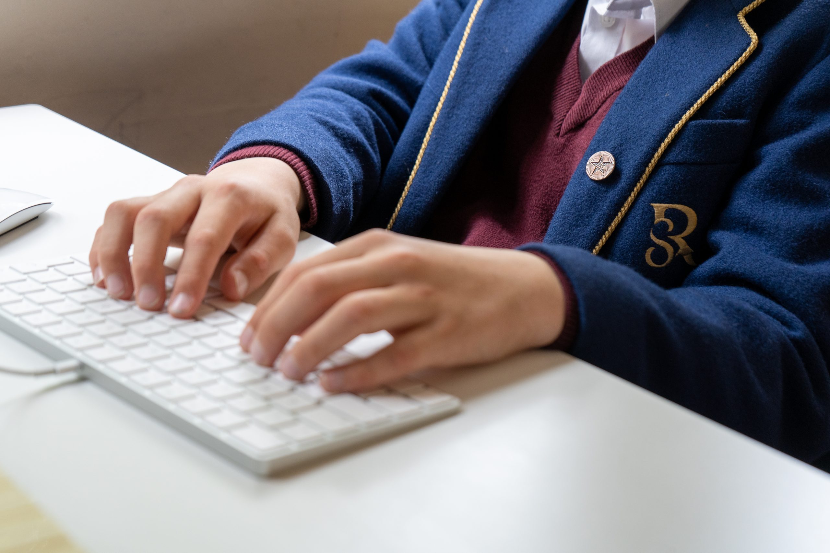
Query: Compare the keyboard key near <355, 408> with the blazer pocket: which one is closer to the camera?
Result: keyboard key
Query: Measure how much further back the maroon sweater cuff near <291, 163> is relative to pixel <630, 343>. [millimetres] Just the number.
Result: 177
Query: Tell me: pixel <95, 175> or pixel <792, 403>, which is nearer the camera?
Result: pixel <792, 403>
Query: Given 300 mm, is pixel <711, 0> nearer the camera than that?
Result: No
Query: What's the length of the vector from the blazer pocket near <710, 143> to the keyboard key near <355, 408> (millimetres)? Just the number.
Result: 365
Query: Please compute the straight-line distance between the maroon sweater cuff near <291, 163> and pixel <95, 175>. [millimetres] Just the number.
Result: 138
